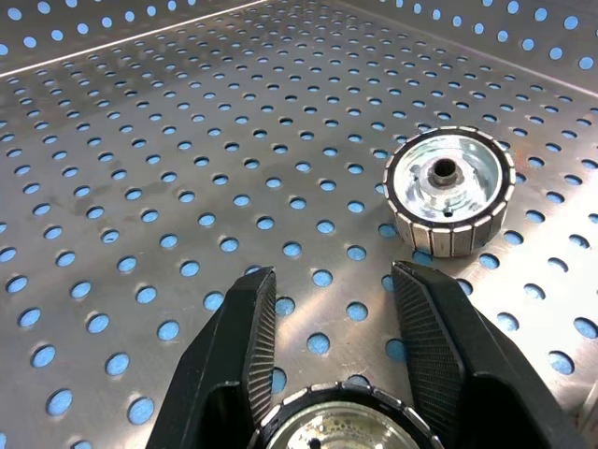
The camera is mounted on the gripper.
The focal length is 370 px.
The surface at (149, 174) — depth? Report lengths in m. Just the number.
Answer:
0.168
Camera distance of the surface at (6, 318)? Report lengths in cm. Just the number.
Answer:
12.2
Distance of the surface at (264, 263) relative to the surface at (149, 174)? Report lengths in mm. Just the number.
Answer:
75
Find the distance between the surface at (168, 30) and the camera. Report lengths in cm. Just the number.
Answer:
26.8
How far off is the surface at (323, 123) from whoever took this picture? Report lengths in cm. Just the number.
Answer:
19.0
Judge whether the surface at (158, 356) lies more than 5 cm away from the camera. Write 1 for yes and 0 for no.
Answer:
1
